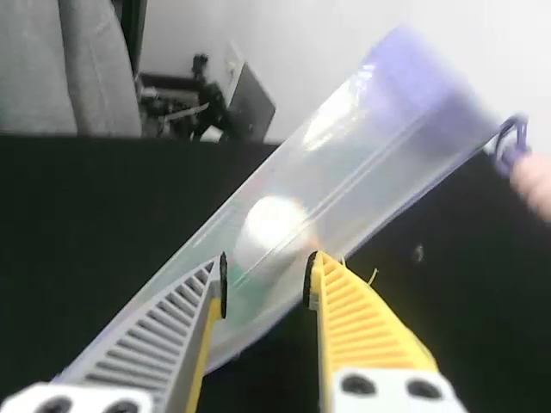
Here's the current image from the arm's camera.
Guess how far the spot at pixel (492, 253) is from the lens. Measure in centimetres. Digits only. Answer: 50.2
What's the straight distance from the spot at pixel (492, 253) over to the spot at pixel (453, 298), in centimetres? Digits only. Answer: 12.3
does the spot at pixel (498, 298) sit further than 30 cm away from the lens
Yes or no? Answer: yes
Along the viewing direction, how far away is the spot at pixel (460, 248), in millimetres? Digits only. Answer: 496
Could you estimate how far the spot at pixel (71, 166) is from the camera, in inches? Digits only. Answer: 17.5
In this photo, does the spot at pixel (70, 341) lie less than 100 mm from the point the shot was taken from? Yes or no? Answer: no
